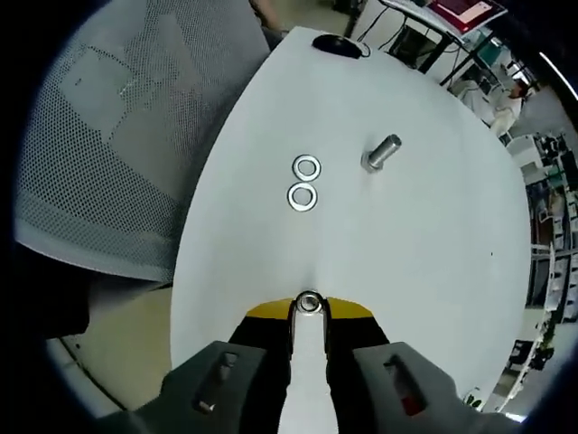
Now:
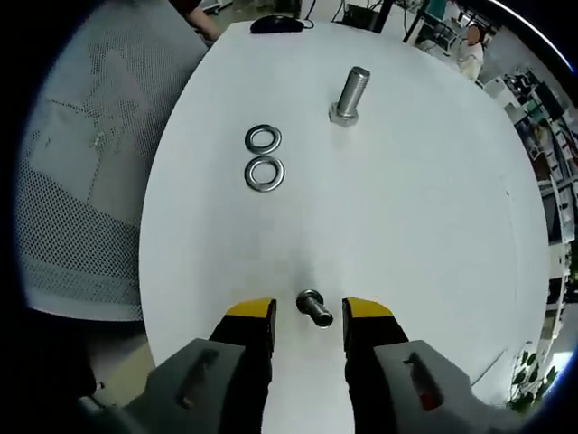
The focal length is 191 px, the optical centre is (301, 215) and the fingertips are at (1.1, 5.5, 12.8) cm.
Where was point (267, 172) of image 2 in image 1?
[304, 196]
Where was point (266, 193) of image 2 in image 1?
[300, 212]
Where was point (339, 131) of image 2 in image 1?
[365, 177]
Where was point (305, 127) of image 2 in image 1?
[340, 167]
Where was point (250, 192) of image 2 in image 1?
[288, 208]
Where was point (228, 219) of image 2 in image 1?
[266, 224]
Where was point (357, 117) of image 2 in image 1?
[381, 169]
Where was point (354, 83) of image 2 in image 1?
[387, 146]
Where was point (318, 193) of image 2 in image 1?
[336, 222]
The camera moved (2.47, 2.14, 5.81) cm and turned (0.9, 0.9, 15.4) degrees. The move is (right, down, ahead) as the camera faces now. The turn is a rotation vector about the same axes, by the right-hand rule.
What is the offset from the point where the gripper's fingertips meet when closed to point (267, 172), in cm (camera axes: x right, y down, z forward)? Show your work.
Match in image 1: (304, 196)
Lens distortion: small
Corrected for the turn = (304, 196) rotated by (-0.9, -0.9, -15.4) degrees = (296, 199)
Shift in x = 296 − 267 = 29 px
Pixels from centre = 296 − 301 = -5 px
Depth = (focal length × move right − pixels from centre × move ahead) ÷ shift = (191 × 2.47 − (-5) × 5.81) ÷ 29 = (471.77 − (-29.05)) ÷ 29 = 500.82 ÷ 29 = 17.3 cm
Right of the camera ≈ -3.2 cm
Down from the camera ≈ -4.0 cm
From the fingertips = (right, down, depth) − fingertips = (-3.2, -4.0, 17.3) − (1.1, 5.5, 12.8) = (-4.3, -9.5, 4.5) cm
Between the fingers? no
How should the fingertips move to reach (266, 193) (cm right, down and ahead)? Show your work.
Match in image 1: (300, 212)
Lens distortion: small
Corrected for the turn = (300, 212) rotated by (-0.9, -0.9, -15.4) degrees = (297, 216)
Shift in x = 297 − 266 = 31 px
Pixels from centre = 297 − 301 = -4 px
Depth = (focal length × move right − pixels from centre × move ahead) ÷ shift = (191 × 2.47 − (-4) × 5.81) ÷ 31 = (471.77 − (-23.24)) ÷ 31 = 495.01 ÷ 31 = 16.0 cm
Right of the camera = (x − centre x) × depth ÷ focal length = (266 − 301) × 16.0 ÷ 191 = -2.9 cm
Down from the camera = (y − centre y) × depth ÷ focal length = (193 − 215) × 16.0 ÷ 191 = -1.8 cm
From the fingertips = (right, down, depth) − fingertips = (-2.9, -1.8, 16.0) − (1.1, 5.5, 12.8) = (-4.0, -7.3, 3.2) cm
Between the fingers? no
